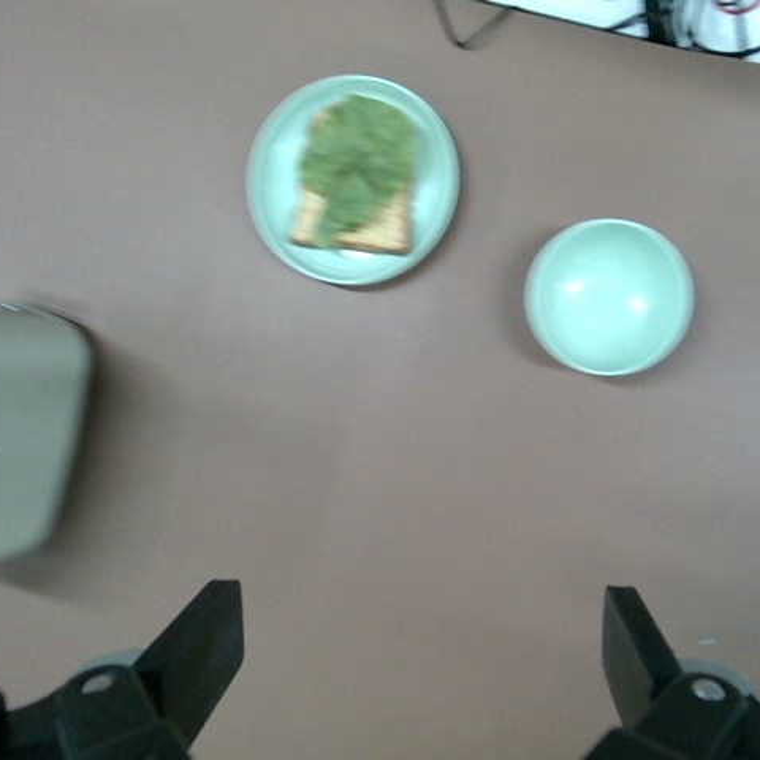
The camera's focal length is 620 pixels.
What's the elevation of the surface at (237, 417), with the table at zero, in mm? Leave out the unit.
0
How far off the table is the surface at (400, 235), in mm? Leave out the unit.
24
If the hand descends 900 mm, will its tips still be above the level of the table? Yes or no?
No
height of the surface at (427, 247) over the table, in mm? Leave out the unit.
18
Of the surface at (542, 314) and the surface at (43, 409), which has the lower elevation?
surface at (542, 314)
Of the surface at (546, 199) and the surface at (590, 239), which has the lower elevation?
surface at (546, 199)
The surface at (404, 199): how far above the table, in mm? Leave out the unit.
26
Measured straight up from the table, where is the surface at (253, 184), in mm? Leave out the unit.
28
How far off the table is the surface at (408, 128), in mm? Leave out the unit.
33
